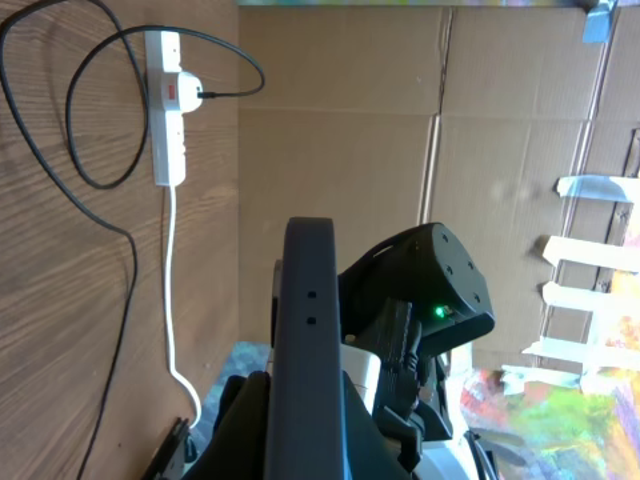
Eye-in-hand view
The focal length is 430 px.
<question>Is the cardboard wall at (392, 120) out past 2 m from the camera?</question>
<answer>no</answer>
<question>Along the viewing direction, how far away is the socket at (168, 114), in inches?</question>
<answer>~22.0 in</answer>
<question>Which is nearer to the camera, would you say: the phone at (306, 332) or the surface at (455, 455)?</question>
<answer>the phone at (306, 332)</answer>
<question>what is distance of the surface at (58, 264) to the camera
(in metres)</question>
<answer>~0.395 m</answer>
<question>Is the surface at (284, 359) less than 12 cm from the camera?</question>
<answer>yes</answer>
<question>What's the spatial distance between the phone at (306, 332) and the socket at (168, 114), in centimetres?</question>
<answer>~55.0 cm</answer>
